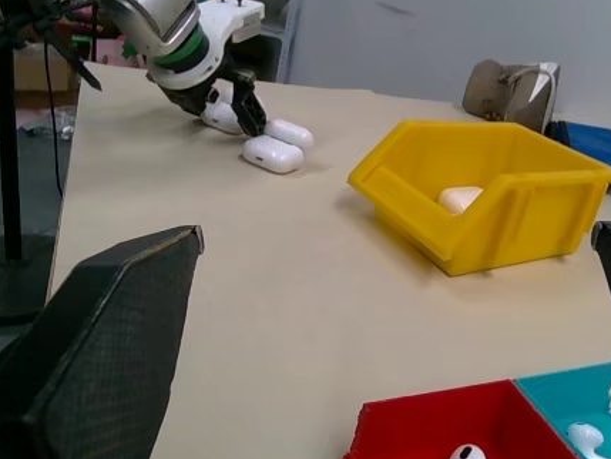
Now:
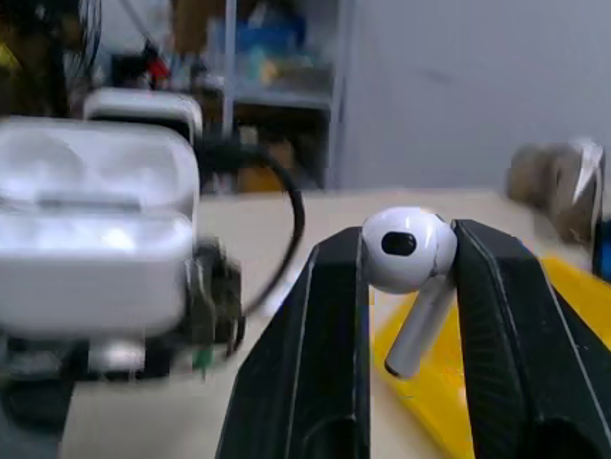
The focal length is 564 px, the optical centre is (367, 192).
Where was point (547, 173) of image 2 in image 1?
[503, 83]
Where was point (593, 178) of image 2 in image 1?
[548, 85]
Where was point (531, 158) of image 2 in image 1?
[490, 70]
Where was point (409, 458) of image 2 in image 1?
[387, 258]
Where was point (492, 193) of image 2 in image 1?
[448, 105]
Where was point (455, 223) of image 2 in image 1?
on the gripper
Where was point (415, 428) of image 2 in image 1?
[390, 241]
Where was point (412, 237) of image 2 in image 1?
moved
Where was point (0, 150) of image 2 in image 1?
out of view
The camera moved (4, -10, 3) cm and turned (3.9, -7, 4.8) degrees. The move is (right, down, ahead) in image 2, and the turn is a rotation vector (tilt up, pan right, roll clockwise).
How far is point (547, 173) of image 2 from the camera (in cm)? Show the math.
Match in image 1: (503, 83)
Lens distortion: small
Corrected for the turn = (503, 83) rotated by (-3.9, 7, -4.8) degrees = (568, 105)
Parallax in y = 105 - 173 = -68 px
Pixels from centre = 105 - 192 = -87 px
Depth = (focal length * move down - pixels from centre * move ahead) / parallax = (564 * (-10) - (-87) * 3) / (-68) = (-5640 - (-261)) / (-68) = -5379 / (-68) = 79.1 cm
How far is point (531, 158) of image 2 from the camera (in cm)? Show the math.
Match in image 1: (490, 70)
Lens distortion: small
Corrected for the turn = (490, 70) rotated by (-3.9, 7, -4.8) degrees = (553, 93)
Parallax in y = 93 - 158 = -65 px
Pixels from centre = 93 - 192 = -99 px
Depth = (focal length * move down - pixels from centre * move ahead) / parallax = (564 * (-10) - (-99) * 3) / (-65) = (-5640 - (-297)) / (-65) = -5343 / (-65) = 82.2 cm
